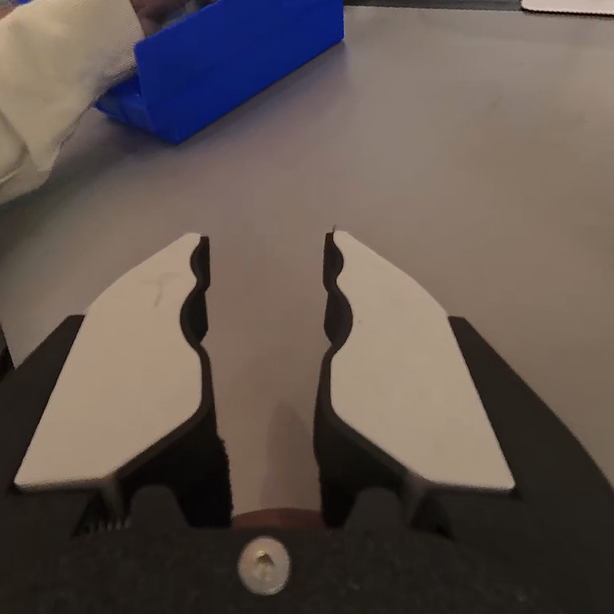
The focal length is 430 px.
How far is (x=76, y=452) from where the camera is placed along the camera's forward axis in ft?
0.211

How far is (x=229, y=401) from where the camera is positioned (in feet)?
0.713

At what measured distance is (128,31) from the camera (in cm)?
36.7

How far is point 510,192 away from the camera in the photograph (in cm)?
27.5

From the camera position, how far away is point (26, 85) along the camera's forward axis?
0.337 metres

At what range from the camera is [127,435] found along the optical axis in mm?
67

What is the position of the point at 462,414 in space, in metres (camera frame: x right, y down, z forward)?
(0.025, 0.017, 0.076)

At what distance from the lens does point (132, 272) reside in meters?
0.102

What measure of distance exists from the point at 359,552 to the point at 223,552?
0.052ft

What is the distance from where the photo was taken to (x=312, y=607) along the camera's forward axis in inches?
1.94

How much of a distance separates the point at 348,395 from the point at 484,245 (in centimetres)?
20.4

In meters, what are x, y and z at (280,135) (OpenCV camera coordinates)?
(-0.026, -0.161, 0.385)

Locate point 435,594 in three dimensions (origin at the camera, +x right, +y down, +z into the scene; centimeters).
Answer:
(1.4, 3.1, 5.2)

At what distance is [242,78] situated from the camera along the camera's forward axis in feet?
1.409
